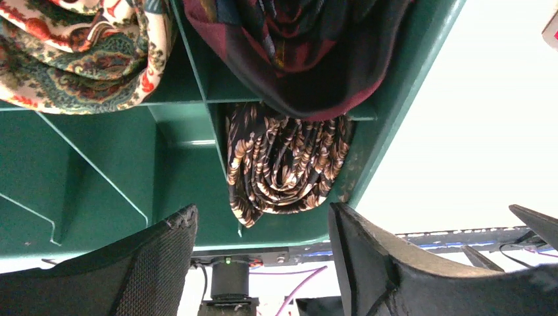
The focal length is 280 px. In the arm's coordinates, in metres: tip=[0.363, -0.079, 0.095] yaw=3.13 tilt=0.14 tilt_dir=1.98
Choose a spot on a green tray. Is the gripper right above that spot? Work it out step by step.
Green tray: pixel (93, 181)
Spot straight below the gripper: (267, 187)
Offset right in the picture ~ -0.122 m
Offset up in the picture ~ -0.032 m, ignoring height (the point only appears above the landing spot because of the viewpoint)
Picture right, in the arm's axes = (cos(yaw), sin(yaw)) = (cos(3.13), sin(3.13)) = (-1.000, 0.012)
Picture up, in the arm's axes = (-sin(yaw), cos(yaw)) = (-0.012, -1.000)
Move = offset right * picture right + offset up * picture up = -0.122 * (-1.000, 0.012) + (-0.032) * (-0.012, -1.000) = (0.122, 0.031) m
New position = tip + move = (0.363, -0.079) + (0.122, 0.031) = (0.485, -0.048) m
Distance to move = sqrt(0.122**2 + 0.031**2) = 0.126 m
Lined up (within 0.02 m)? 0.126 >= 0.02, so no
